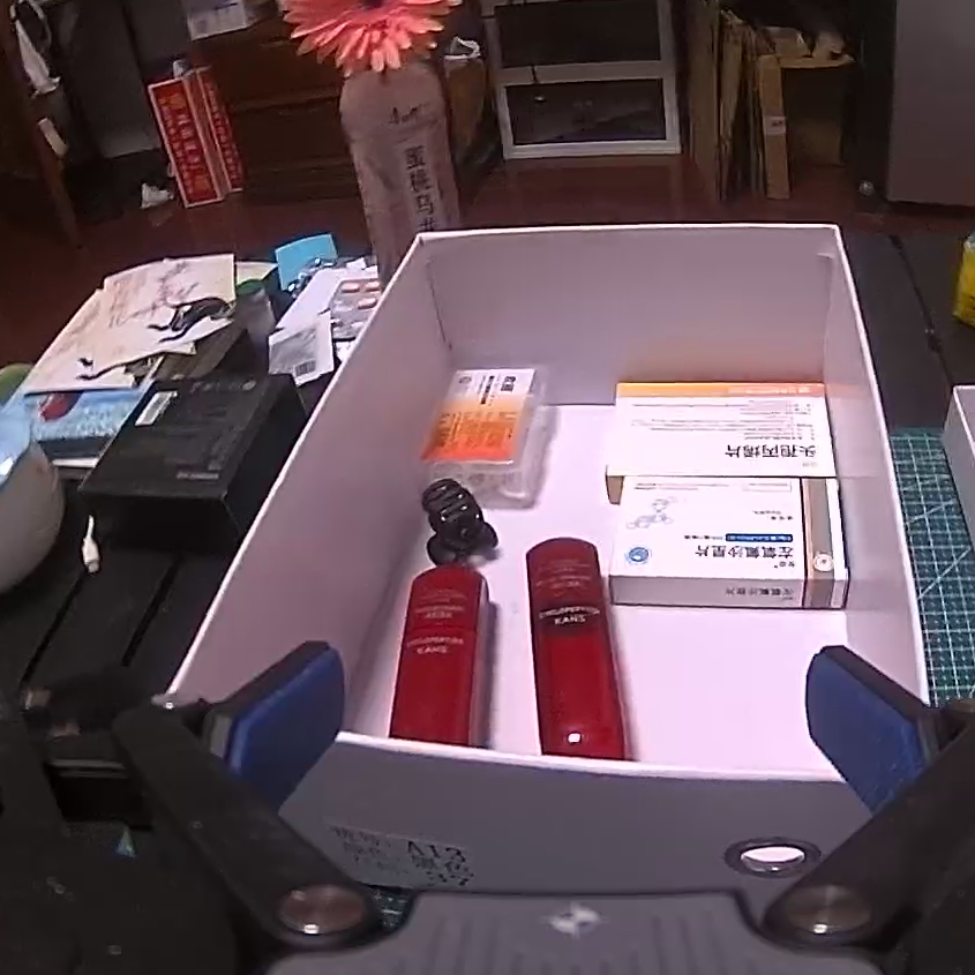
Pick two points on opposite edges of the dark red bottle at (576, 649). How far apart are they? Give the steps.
Actual size ≈ 3.1 cm
Edges: (533, 656), (612, 645)
Apparent size = sqrt((612 - 533)^2 + (656 - 645)^2) = 80 px
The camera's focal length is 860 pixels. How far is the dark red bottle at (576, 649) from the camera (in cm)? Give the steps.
Distance from the camera = focal length * actual size / apparent size = 860 * 3.1 / 80 = 33.3 cm
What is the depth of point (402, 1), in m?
0.421
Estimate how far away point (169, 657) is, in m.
0.374
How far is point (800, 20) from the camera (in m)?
1.738
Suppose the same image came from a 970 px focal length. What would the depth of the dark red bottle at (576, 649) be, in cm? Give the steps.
Distance from the camera = focal length * actual size / apparent size = 970 * 3.1 / 80 = 37.6 cm
